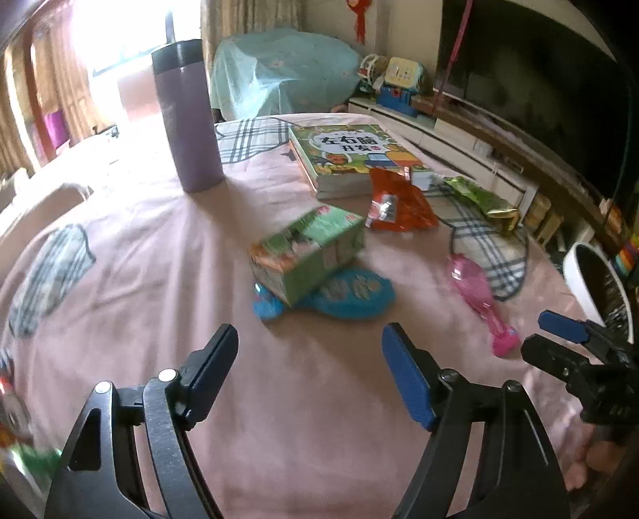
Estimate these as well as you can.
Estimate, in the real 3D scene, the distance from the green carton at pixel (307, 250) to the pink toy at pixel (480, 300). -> 15.4 cm
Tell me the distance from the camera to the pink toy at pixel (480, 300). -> 17.2 cm
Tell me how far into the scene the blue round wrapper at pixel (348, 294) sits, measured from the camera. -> 17.4 cm
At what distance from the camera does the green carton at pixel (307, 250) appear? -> 16.5 cm
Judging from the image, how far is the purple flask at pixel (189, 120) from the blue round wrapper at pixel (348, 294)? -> 25.0 cm
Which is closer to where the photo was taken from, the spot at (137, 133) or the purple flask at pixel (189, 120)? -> the purple flask at pixel (189, 120)
